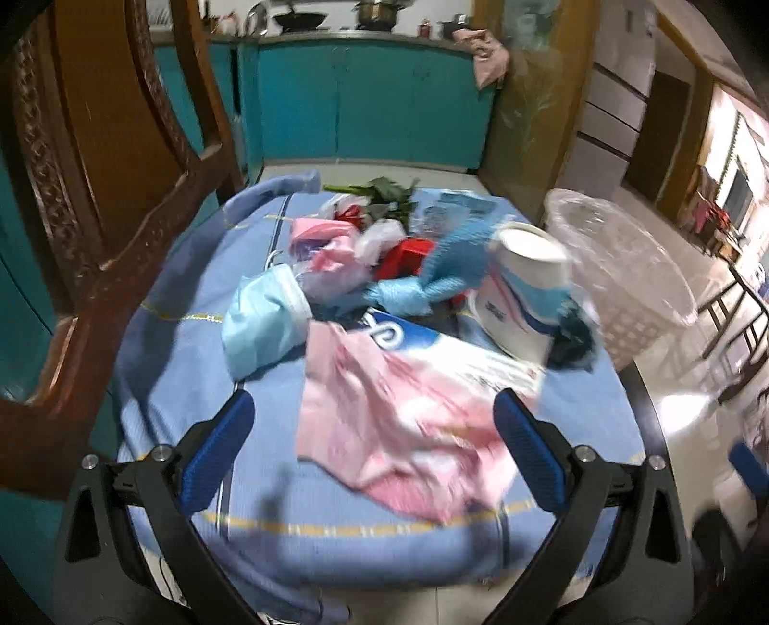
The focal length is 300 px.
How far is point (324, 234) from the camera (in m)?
0.210
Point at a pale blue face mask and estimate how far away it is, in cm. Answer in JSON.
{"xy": [264, 322], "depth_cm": 18.6}
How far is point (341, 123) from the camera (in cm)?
134.4
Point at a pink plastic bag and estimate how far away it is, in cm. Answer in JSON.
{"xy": [394, 423], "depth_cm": 13.2}
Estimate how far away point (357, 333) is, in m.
0.142
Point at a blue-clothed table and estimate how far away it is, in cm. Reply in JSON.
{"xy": [202, 399], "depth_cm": 17.9}
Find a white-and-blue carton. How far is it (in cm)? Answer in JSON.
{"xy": [446, 350], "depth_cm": 19.0}
